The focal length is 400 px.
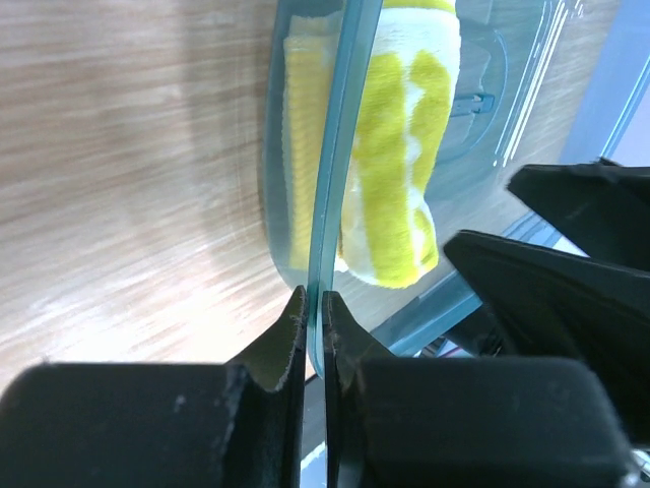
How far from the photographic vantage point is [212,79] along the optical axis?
0.159 metres

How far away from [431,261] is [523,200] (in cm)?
4.9

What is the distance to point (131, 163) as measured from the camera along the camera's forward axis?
0.152 meters

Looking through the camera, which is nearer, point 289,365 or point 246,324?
point 289,365

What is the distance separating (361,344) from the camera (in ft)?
0.294

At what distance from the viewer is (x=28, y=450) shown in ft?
0.094

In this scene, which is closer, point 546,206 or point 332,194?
point 332,194

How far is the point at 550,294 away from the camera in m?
0.124

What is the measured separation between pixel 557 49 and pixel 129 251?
0.386m

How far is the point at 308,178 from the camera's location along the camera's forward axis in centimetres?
17.3

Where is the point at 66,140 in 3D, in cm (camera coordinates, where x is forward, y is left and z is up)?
(13.3, 8.8, 3.6)

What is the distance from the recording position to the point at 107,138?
14.2 cm

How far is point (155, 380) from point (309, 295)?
10.5cm

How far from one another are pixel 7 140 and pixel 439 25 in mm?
154

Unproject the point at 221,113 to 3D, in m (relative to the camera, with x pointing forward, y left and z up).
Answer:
(0.169, 0.044, 0.056)

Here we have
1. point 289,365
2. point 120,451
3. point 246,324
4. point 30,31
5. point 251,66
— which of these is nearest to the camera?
point 120,451

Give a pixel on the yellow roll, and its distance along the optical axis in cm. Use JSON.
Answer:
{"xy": [401, 173], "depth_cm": 16.8}

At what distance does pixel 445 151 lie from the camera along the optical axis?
31.3 cm
